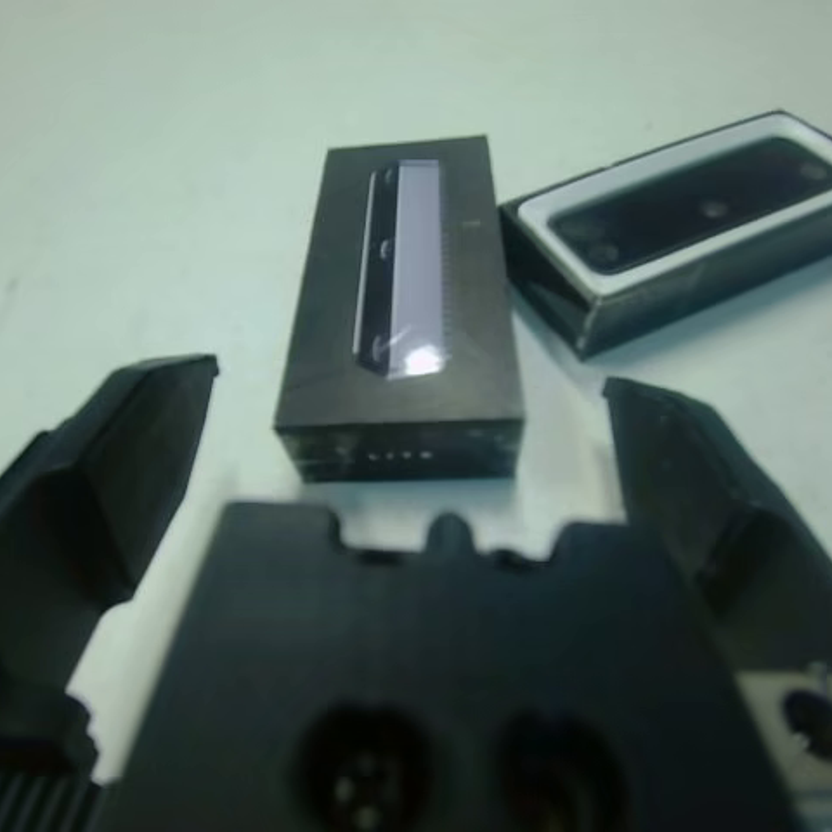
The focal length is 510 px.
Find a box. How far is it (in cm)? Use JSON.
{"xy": [401, 371], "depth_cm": 11.1}
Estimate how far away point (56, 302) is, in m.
0.181
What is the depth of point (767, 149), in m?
0.151
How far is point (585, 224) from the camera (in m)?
0.140
